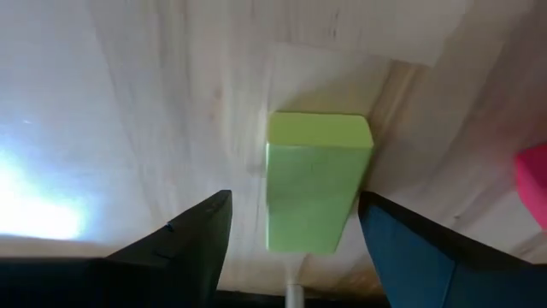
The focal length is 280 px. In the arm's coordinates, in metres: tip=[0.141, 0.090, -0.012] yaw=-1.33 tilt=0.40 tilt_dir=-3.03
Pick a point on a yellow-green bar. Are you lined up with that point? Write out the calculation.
Yellow-green bar: at (315, 180)
Spot straight below the gripper: (300, 204)
Gap right in the picture ≈ 0.003 m
Gap up in the picture ≈ 0.026 m
Picture right, in the arm's axes = (cos(yaw), sin(yaw)) = (cos(-1.33), sin(-1.33)) = (0.238, -0.971)
Picture up, in the arm's axes = (-sin(yaw), cos(yaw)) = (0.971, 0.238)
Move = gap right × picture right + gap up × picture up = 0.003 × (0.238, -0.971) + 0.026 × (0.971, 0.238) = (0.026, 0.003) m
Goal = tip + move = (0.141, 0.090) + (0.026, 0.003) = (0.167, 0.093) m
Distance to move = √(0.026² + 0.003²) = 0.026 m
Lined up (within 0.02 m)? 0.026 ≥ 0.02, so no
